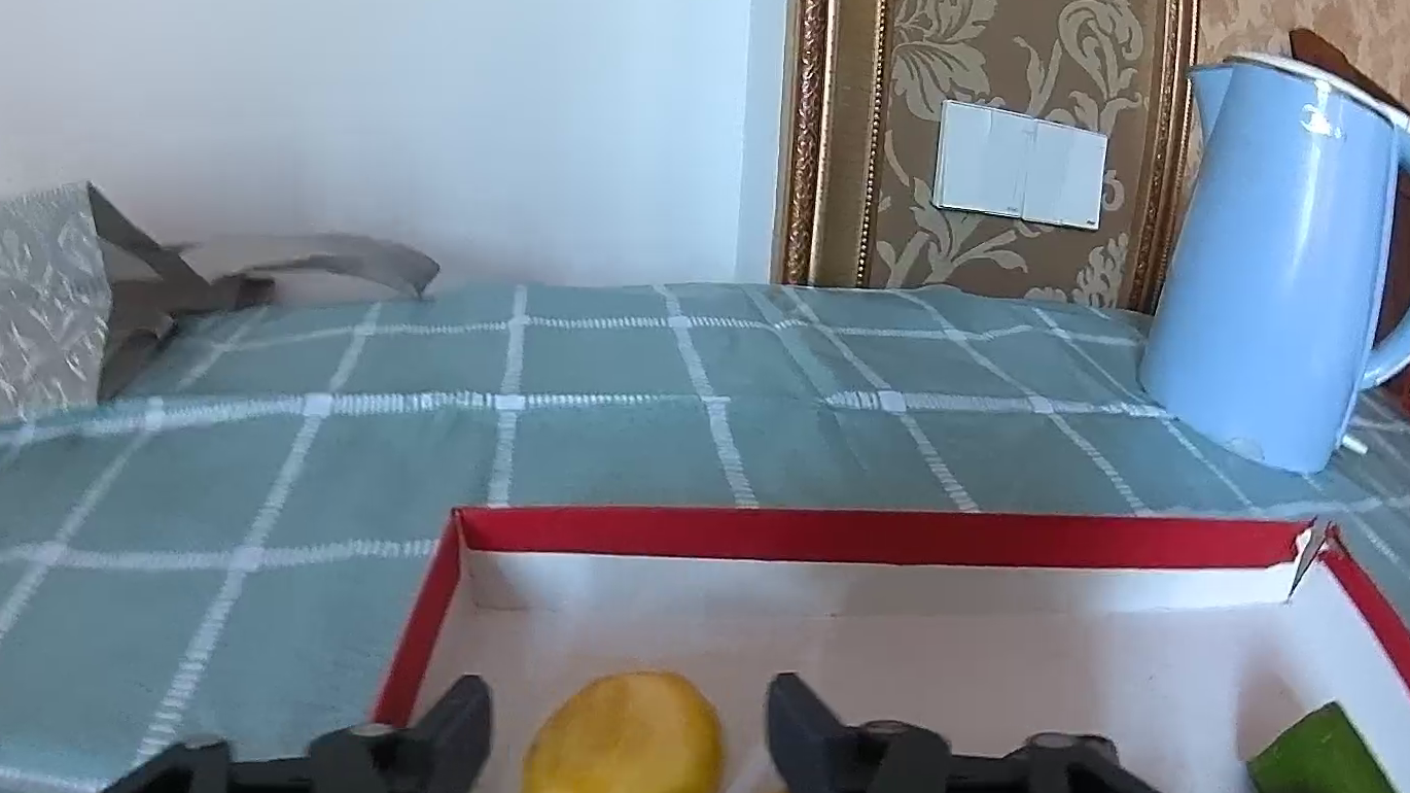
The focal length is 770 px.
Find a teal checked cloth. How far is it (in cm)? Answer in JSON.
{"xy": [226, 492], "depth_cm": 27.6}
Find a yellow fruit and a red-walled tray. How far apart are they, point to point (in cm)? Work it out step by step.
Yellow fruit: at (625, 768), depth: about 15.0 cm
Red-walled tray: at (845, 531), depth: about 21.3 cm
Difference in the image plane: about 7.7 cm
Depth difference = 21.3 - 15.0 = 6.3 cm
Total distance = sqrt(difference in the image plane^2 + depth difference^2) = sqrt(7.7^2 + 6.3^2) = 9.9 cm
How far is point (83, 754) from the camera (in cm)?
16.6
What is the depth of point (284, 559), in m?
0.24
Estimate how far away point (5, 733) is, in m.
0.17
